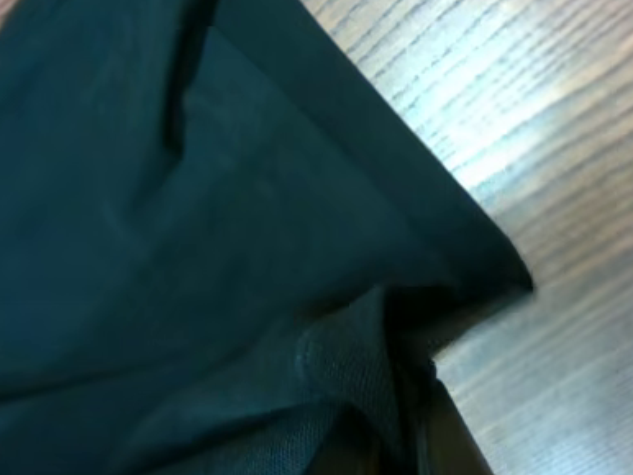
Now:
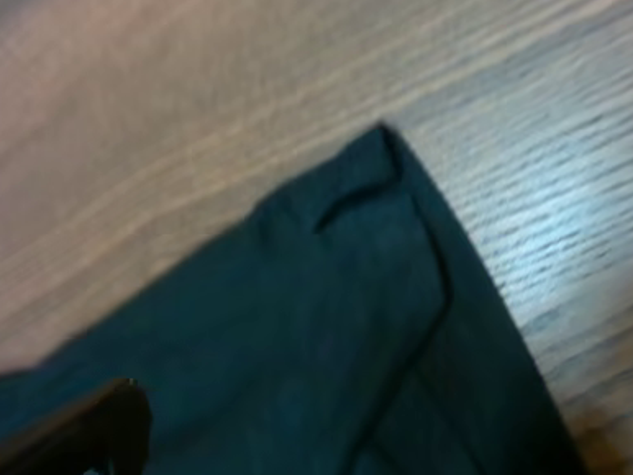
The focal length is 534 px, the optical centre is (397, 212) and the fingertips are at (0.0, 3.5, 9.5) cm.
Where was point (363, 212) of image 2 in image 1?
out of view
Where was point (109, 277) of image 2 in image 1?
out of view
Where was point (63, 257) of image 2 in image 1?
out of view
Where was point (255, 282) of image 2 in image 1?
[76, 2]
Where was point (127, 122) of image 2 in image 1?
out of view
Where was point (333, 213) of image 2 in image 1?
out of view
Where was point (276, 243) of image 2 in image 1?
out of view
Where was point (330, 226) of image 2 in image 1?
out of view
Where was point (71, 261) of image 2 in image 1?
out of view
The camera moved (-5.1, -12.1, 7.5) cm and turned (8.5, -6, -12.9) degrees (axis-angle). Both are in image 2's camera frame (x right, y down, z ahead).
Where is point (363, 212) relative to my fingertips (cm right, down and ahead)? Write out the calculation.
Match in image 1: out of view, so can't triangulate
Estimated depth ≈ 19.7 cm
Right of the camera = (x - centre x) * depth / focal length = (363 - 397) * 19.7 / 534 = -1.3 cm
Down from the camera = (y - centre y) * depth / focal length = (212 - 212) * 19.7 / 534 = 0.0 cm
Offset = (right, down, depth) - fingertips = (-1.3, 0.0, 19.7) - (0.0, 3.5, 9.5) = (-1.3, -3.5, 10.2) cm
Between the fingers? no
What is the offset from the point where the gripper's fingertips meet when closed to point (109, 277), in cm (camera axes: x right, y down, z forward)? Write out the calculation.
Match in image 1: out of view, so can't triangulate
Estimated depth ≈ 24.9 cm
Right of the camera ≈ -13.6 cm
Down from the camera ≈ 3.1 cm
Offset = (right, down, depth) - fingertips = (-13.6, 3.1, 24.9) - (0.0, 3.5, 9.5) = (-13.6, -0.4, 15.4) cm
Between the fingers? no
